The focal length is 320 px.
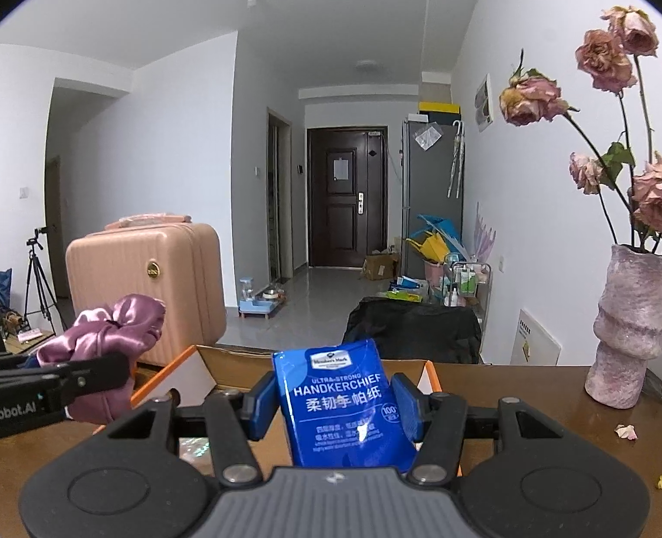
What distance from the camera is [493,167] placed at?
1.727 metres

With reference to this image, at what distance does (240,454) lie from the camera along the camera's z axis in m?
0.060

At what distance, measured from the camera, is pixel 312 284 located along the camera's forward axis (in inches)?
157.13

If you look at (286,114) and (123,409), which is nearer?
(123,409)

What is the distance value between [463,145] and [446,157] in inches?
7.55

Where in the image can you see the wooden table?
[531, 398]

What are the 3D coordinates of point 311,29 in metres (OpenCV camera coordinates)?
(-0.184, -2.241, 2.391)

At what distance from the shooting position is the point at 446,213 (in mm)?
2728

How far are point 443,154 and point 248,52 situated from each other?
207.3 cm

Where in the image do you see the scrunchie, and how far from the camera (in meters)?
(106,333), 0.151 meters

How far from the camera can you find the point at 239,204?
2.798 m

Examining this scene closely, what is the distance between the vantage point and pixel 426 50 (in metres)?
2.510

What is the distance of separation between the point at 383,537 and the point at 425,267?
9.064ft

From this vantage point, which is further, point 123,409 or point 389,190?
point 389,190

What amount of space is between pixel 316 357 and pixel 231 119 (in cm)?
281.7

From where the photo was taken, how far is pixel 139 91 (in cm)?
256.4

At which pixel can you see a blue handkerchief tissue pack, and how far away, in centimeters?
[347,406], 11.7 centimeters

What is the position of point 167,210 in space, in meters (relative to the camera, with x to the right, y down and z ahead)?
(-1.526, -0.585, 2.738)

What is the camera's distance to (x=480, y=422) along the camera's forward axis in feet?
0.270
